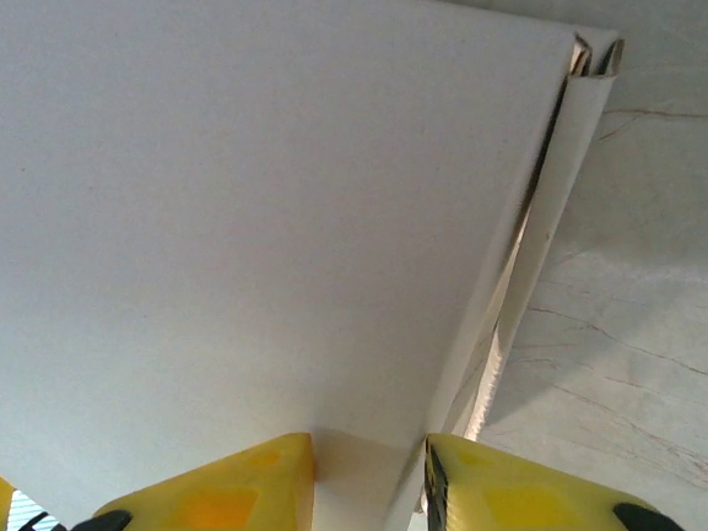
Estimate the real-world distance between the spot at pixel column 212, row 488 and the paper box @ column 282, row 202. Measure in metres.
Answer:
About 0.051 metres.
Estimate the real-world distance between the spot at pixel column 124, row 292 and the tabletop @ column 663, row 287. Measure in metres.
Answer:
About 0.122 metres.
Estimate the real-world distance between the spot at pixel column 53, row 205 and the spot at pixel column 15, row 234. Measure in metres.
Answer:
About 0.017 metres.
